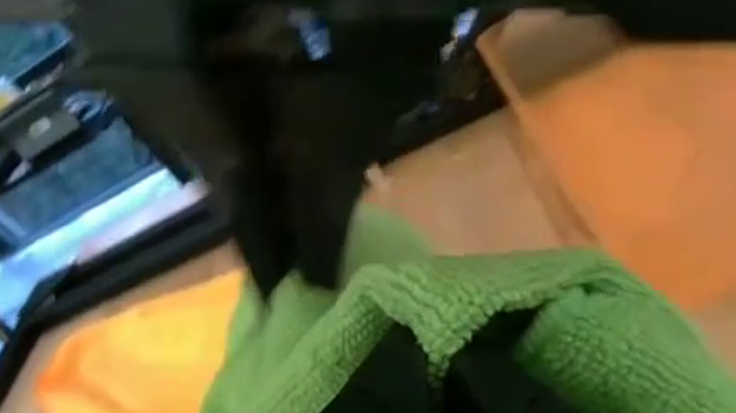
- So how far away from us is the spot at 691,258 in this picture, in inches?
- Close to 11 inches.
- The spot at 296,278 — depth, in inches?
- Close to 6 inches.
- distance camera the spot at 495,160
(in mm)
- It's roughly 409 millimeters from the lens.
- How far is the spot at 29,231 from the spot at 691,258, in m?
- It comes to 3.35 meters.
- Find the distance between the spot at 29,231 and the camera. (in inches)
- Its depth is about 117 inches.
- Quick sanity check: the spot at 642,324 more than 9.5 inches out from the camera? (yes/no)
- no
